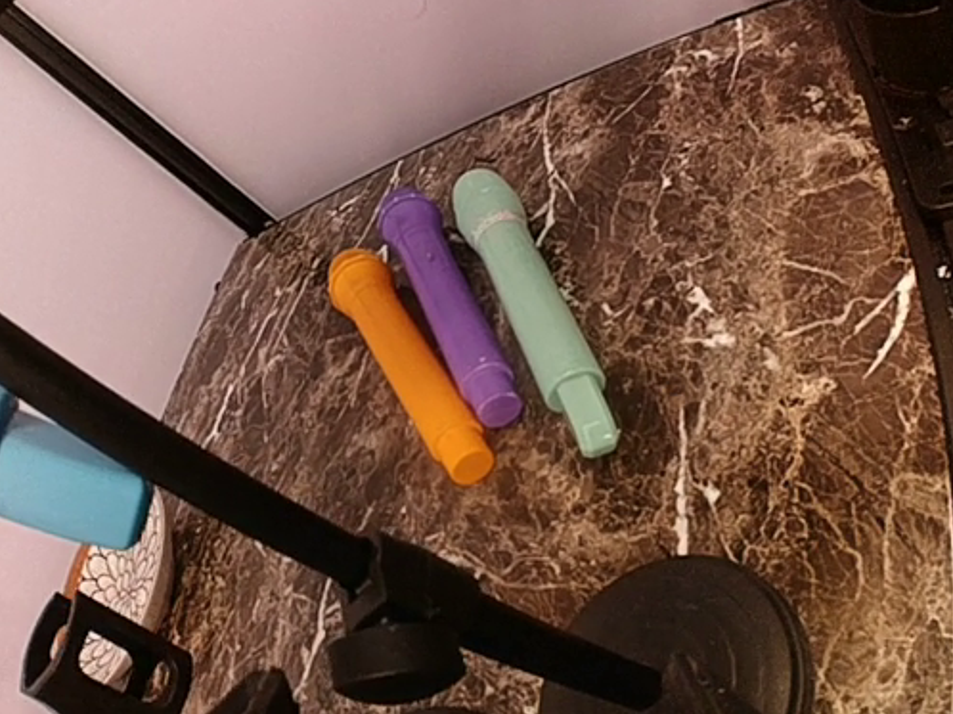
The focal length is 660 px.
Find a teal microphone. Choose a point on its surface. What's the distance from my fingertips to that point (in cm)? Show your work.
Where the fingertips would meet: at (478, 701), depth ≈ 9.2 cm
Teal microphone: at (488, 211), depth ≈ 40.6 cm
Forward = object depth - fingertip depth = 40.6 - 9.2 = 31.4 cm
Right of the fingertips ≈ 1.4 cm
Down from the fingertips ≈ -14.3 cm
Distance = sqrt(forward^2 + right^2 + down^2) = sqrt(31.4^2 + 1.4^2 + (-14.3)^2) = 34.5 cm
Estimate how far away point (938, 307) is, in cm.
23.0
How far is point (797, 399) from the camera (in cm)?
25.7
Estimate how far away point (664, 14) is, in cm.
49.9
